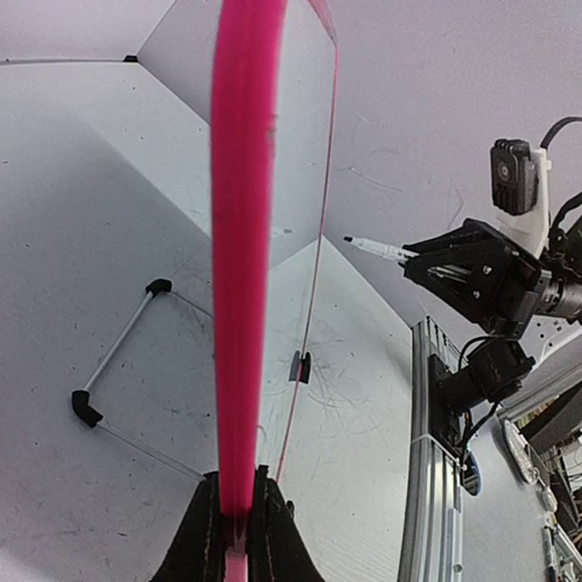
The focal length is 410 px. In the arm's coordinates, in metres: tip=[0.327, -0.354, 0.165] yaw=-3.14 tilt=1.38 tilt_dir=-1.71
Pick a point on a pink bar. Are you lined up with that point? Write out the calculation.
Pink bar: at (252, 23)
Going straight down, the gripper lands at: (64, 560)
Offset right in the picture: about -0.057 m (measured parallel to the ground, though from here the point appears right of the landing spot)
Offset up in the picture: about 0.003 m
Picture right, in the arm's axes = (cos(yaw), sin(yaw)) = (cos(-3.14), sin(-3.14)) = (-1.000, -0.002)
Picture up, in the arm's axes = (-sin(yaw), cos(yaw)) = (0.002, -1.000)
Move = offset right * picture right + offset up * picture up = -0.057 * (-1.000, -0.002) + 0.003 * (0.002, -1.000) = (0.057, -0.003) m
New position = tip + move = (0.327, -0.354) + (0.057, -0.003) = (0.384, -0.357) m
Length of the move = sqrt(0.057^2 + (-0.003)^2) = 0.057 m
Lined up (within 0.02 m)? 0.057 >= 0.02, so no
